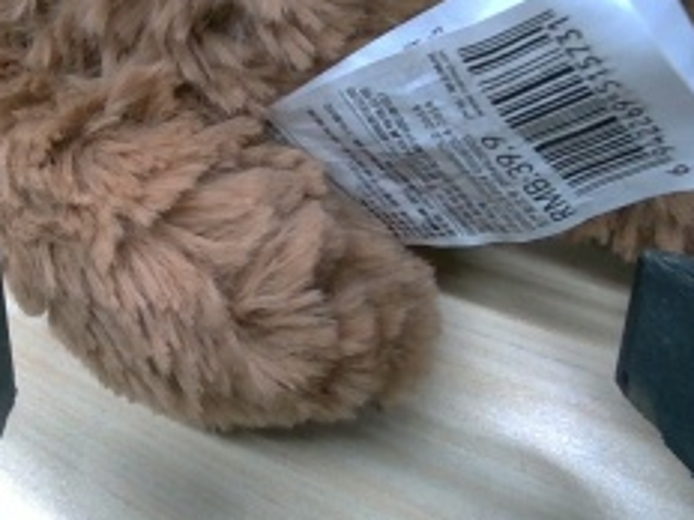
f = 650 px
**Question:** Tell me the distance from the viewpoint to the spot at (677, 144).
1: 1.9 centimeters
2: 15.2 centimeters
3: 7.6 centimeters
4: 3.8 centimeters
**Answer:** 3

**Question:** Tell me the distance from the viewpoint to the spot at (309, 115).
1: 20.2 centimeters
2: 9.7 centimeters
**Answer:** 2

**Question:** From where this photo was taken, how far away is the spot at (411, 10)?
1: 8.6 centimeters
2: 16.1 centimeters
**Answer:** 1

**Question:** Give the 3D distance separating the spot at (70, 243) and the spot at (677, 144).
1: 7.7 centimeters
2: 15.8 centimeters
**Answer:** 1

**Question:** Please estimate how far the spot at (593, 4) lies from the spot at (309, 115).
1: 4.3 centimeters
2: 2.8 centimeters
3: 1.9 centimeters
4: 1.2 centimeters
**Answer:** 1

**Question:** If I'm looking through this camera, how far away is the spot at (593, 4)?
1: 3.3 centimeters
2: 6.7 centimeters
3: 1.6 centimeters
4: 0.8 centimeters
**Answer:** 2

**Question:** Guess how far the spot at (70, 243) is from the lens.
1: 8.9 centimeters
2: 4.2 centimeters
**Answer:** 1

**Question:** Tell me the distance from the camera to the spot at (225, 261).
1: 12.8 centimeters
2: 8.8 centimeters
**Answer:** 2

